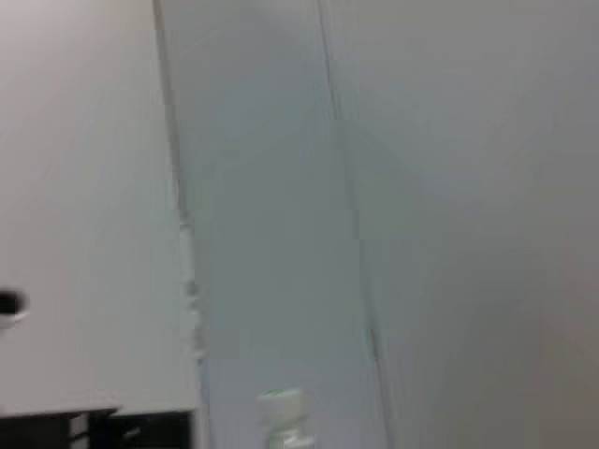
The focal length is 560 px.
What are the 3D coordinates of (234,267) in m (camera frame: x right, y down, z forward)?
(-0.112, 0.065, 0.886)

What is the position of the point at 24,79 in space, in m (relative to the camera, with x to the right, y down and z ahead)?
(-0.429, -0.223, 0.873)

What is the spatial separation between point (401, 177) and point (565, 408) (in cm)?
28.1

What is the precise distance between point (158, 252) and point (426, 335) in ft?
1.682

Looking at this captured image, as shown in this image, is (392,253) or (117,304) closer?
(392,253)

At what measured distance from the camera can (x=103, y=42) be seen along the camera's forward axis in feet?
3.172

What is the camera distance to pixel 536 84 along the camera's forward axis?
0.522 meters

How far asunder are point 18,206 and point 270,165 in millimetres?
371

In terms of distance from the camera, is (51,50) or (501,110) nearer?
(501,110)

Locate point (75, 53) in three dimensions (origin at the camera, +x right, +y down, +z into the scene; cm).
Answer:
(-37.5, -28.1, 93.1)

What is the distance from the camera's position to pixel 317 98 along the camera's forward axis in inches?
29.23

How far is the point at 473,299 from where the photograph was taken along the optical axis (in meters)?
0.572

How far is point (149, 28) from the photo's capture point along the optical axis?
3.372 feet

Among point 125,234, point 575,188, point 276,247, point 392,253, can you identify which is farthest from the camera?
point 125,234

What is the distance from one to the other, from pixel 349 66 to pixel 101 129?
1.490 ft

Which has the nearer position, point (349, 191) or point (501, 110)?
point (501, 110)

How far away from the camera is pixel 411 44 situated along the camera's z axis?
62.9cm

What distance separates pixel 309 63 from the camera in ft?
2.471

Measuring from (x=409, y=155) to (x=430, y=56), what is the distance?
107 millimetres

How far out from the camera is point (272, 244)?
81.3cm

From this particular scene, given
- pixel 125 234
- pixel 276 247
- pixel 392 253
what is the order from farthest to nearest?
1. pixel 125 234
2. pixel 276 247
3. pixel 392 253

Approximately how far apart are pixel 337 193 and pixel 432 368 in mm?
240

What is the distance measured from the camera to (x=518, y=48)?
535mm
